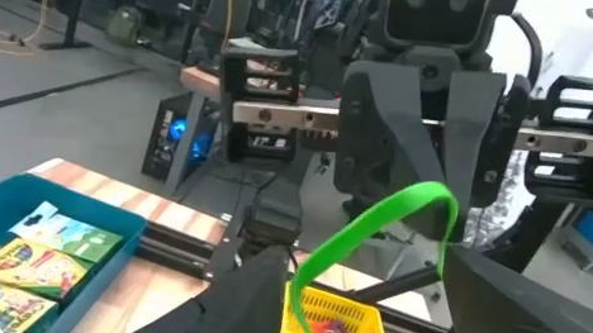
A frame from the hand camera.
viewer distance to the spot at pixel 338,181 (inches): 7.3
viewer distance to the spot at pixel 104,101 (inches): 134.9
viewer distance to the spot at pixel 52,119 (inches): 111.0
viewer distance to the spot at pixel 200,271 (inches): 24.8
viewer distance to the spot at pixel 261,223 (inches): 23.0
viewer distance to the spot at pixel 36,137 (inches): 99.9
